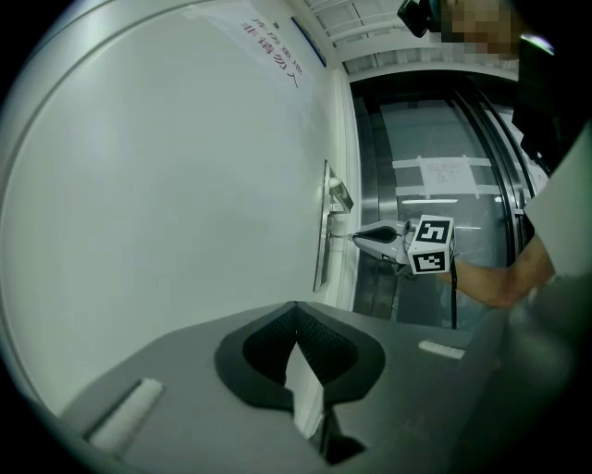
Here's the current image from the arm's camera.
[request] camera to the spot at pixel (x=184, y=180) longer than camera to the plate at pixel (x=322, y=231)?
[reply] No
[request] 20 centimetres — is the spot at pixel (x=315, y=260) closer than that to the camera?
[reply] No
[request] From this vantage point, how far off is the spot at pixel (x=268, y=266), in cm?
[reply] 18.7 centimetres
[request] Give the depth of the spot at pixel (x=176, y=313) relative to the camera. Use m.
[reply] 0.090 metres
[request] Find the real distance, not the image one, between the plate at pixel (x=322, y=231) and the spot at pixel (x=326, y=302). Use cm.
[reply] 19.7 centimetres
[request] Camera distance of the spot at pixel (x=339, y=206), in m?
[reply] 0.323 metres
